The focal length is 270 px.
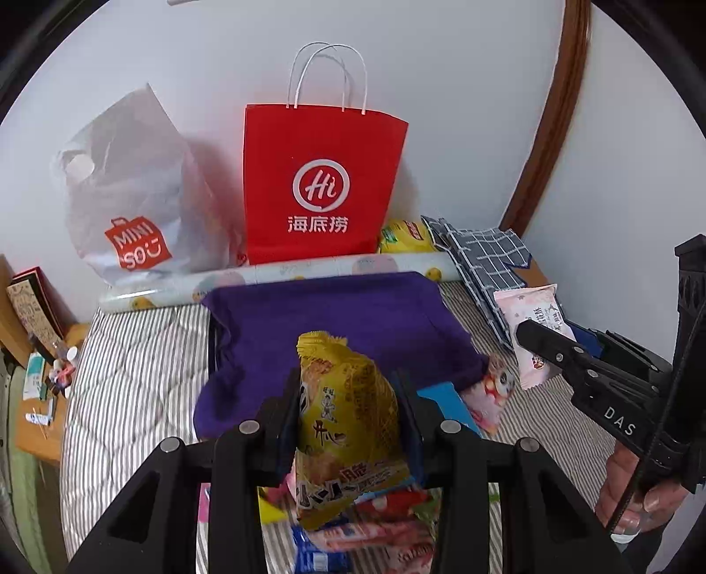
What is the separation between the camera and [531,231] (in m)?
0.615

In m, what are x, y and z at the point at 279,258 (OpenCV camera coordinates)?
(-0.116, -0.080, 0.438)

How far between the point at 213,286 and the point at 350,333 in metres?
0.205

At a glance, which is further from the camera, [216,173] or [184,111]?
[216,173]

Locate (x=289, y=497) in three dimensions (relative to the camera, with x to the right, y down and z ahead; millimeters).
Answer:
(-52, 166, 190)

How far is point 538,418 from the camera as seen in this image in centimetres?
30.8

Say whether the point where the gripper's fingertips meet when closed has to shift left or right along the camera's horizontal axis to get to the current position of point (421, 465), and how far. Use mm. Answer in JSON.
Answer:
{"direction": "right", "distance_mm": 20}

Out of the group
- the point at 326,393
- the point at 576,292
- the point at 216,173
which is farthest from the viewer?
the point at 576,292

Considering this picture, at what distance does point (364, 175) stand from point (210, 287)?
277mm

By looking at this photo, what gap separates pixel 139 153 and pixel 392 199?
477 mm

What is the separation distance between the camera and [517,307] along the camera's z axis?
0.544 ft

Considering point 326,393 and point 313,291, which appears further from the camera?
point 313,291

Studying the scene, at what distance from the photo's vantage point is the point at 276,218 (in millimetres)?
388

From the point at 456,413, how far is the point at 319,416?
21.3cm

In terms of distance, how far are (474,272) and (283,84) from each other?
45.3 centimetres

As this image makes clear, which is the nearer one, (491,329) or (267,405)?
(267,405)

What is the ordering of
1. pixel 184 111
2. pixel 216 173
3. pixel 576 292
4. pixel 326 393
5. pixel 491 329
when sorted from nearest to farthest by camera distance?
pixel 326 393 → pixel 184 111 → pixel 216 173 → pixel 491 329 → pixel 576 292

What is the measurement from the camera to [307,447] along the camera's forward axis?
0.082 metres

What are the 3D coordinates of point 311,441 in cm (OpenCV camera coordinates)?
(-1.2, 4.4, 8.1)

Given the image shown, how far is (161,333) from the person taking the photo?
1.050 feet

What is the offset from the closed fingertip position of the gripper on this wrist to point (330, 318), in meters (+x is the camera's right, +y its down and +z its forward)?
(-0.026, -0.018, 0.257)

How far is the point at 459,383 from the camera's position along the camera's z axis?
1.006 feet

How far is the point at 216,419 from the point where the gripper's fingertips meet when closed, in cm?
17.2

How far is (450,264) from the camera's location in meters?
0.494

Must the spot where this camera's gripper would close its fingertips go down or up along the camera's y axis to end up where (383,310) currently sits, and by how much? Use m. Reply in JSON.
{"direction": "up", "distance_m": 0.029}

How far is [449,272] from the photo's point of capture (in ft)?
1.617

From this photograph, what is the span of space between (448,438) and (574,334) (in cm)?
15.6
